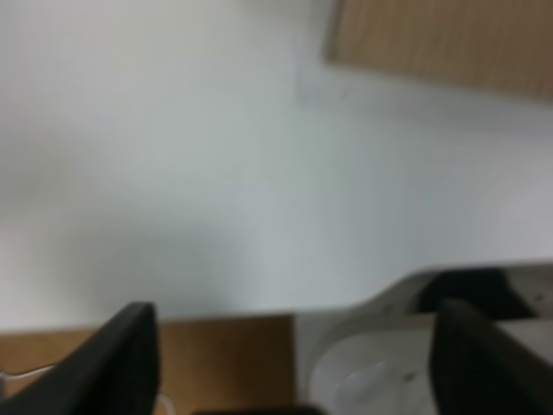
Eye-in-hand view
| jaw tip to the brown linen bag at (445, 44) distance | 244 millimeters |
